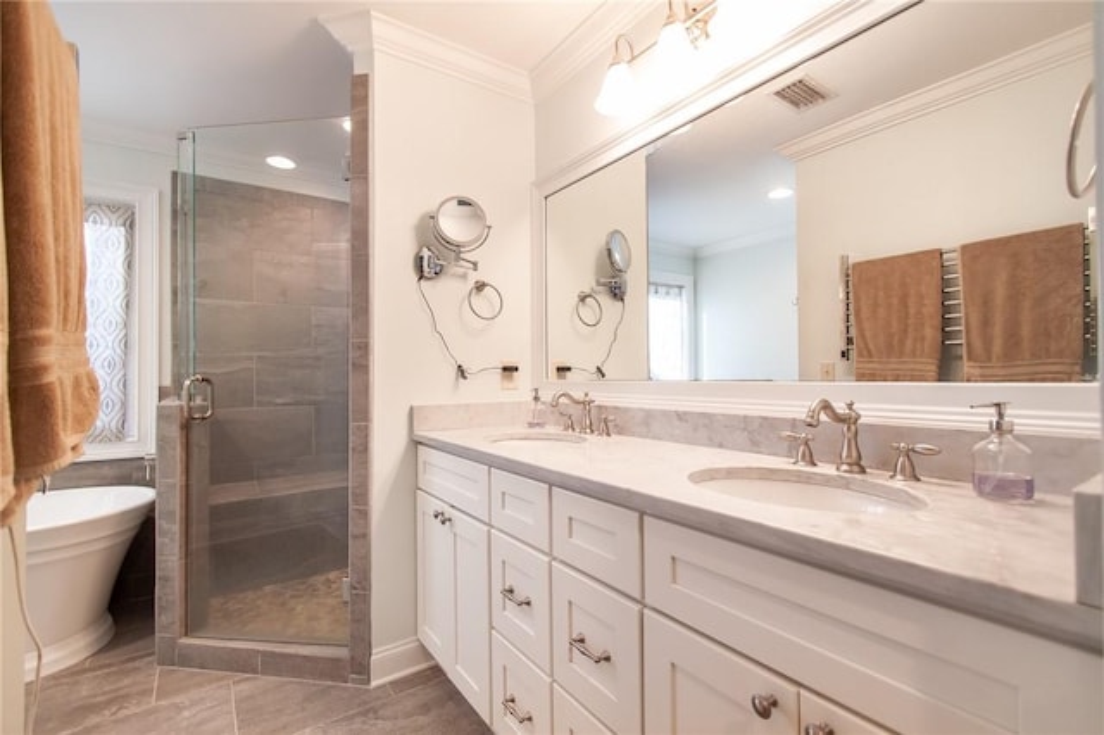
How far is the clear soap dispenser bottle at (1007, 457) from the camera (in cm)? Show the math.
Opposite edges: (1002, 401), (1003, 501)
Actual size ≈ 16.9 cm
Size in pixels = √((1003 - 1002)² + (501 - 401)²) = 100 px
Focal length ≈ 480 px
Depth = focal length · actual size / size in pixels = 480 · 16.9 / 100 = 81.1 cm
